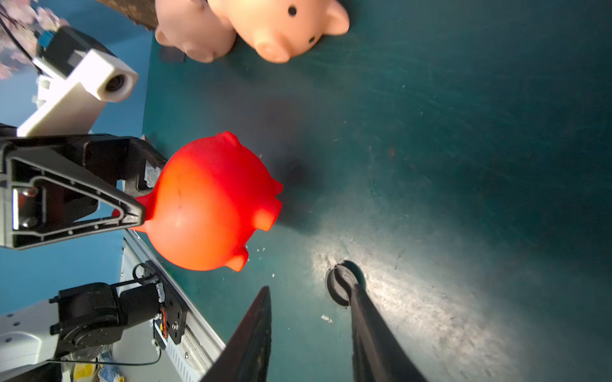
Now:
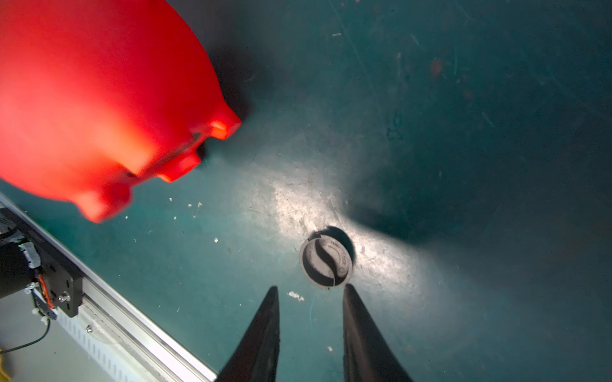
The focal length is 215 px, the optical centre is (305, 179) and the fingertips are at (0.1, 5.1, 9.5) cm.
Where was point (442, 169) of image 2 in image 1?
[407, 213]
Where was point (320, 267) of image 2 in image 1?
[341, 292]
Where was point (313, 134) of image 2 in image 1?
[328, 197]
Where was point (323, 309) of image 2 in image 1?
[346, 328]
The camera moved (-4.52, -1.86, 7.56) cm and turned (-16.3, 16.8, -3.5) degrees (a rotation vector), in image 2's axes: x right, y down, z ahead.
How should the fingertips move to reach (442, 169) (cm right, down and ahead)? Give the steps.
Same point in image 1: (407, 213)
Lens distortion: small
With the camera's turn undone = (407, 213) rotated by (16.3, -16.8, 3.5) degrees = (337, 155)
Shift in x = 337 − 442 = -105 px
Pixels from centre = 337 − 305 = 32 px
Depth = (focal length × move right − pixels from centre × move ahead) ÷ shift = (215 × (-4.52) − 32 × 7.56) ÷ (-105) = (-971.8 − 241.92) ÷ (-105) = -1213.72 ÷ (-105) = 11.6 cm
Right of the camera = (x − centre x) × depth ÷ focal length = (442 − 305) × 11.6 ÷ 215 = 7.4 cm
Down from the camera = (y − centre y) × depth ÷ focal length = (169 − 179) × 11.6 ÷ 215 = -0.5 cm
From the fingertips = (right, down, depth) − fingertips = (7.4, -0.5, 11.6) − (0.1, 5.1, 9.5) = (7.3, -5.6, 2.1) cm
Is that point where the fingertips would close? no
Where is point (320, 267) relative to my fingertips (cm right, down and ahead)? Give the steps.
Same point in image 1: (341, 292)
Lens distortion: small
With the camera's turn undone = (341, 292) rotated by (16.3, -16.8, 3.5) degrees = (272, 222)
Shift in x = 272 − 320 = -48 px
Pixels from centre = 272 − 305 = -33 px
Depth = (focal length × move right − pixels from centre × move ahead) ÷ shift = (215 × (-4.52) − (-33) × 7.56) ÷ (-48) = (-971.8 − (-249.48)) ÷ (-48) = -722.32 ÷ (-48) = 15.0 cm
Right of the camera ≈ 1.1 cm
Down from the camera ≈ 5.8 cm
From the fingertips = (right, down, depth) − fingertips = (1.1, 5.8, 15.0) − (0.1, 5.1, 9.5) = (1.0, 0.7, 5.5) cm
Is that point where the fingertips would close? no
